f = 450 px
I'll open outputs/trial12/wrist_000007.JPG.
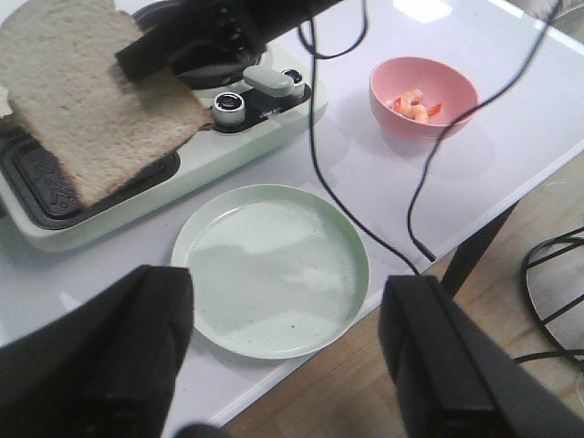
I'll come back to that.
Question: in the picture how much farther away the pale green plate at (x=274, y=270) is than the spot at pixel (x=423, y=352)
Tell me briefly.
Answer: Roughly 0.346 m farther from the camera.

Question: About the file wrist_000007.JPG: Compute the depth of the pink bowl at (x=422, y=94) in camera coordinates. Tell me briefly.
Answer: About 0.605 m from the camera.

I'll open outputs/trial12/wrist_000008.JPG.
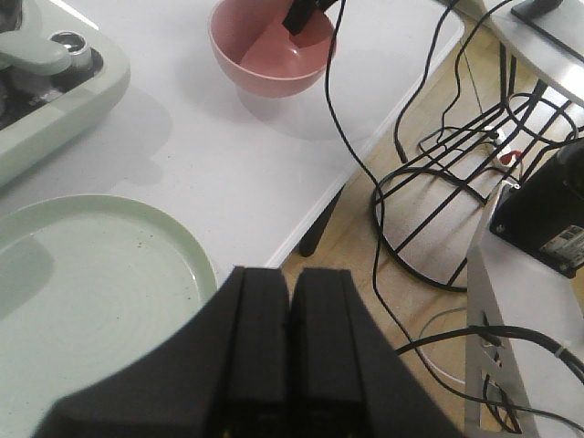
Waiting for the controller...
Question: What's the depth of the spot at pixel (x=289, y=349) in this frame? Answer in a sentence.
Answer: I'd estimate 0.091 m.

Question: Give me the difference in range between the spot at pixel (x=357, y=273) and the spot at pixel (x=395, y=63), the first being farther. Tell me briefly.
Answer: 0.722 m behind.

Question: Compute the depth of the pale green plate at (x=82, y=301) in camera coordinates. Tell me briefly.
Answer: 0.324 m or so.

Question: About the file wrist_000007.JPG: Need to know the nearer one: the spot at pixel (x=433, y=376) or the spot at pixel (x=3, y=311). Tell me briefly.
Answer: The spot at pixel (x=433, y=376).

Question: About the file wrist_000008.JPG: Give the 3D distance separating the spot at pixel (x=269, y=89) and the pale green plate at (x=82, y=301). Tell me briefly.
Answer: 0.255 m or so.

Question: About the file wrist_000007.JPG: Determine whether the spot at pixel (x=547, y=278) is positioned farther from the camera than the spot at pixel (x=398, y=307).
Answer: yes

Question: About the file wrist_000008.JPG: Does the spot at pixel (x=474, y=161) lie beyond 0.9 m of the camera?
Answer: yes

